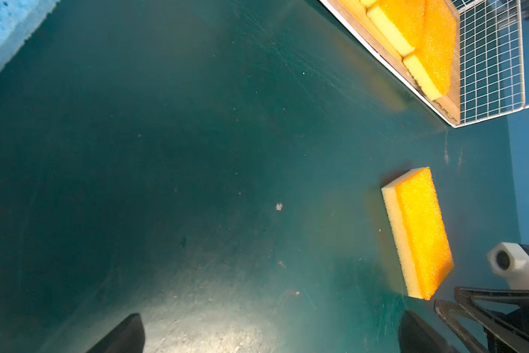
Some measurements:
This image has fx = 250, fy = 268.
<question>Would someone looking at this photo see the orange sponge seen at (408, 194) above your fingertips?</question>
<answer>yes</answer>
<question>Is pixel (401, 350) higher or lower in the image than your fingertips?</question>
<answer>lower</answer>
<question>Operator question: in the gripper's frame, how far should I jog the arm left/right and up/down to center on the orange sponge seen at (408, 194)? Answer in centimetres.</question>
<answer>right: 13.5cm; down: 5.0cm</answer>
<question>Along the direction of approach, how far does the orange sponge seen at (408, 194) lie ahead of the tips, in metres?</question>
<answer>0.150m</answer>
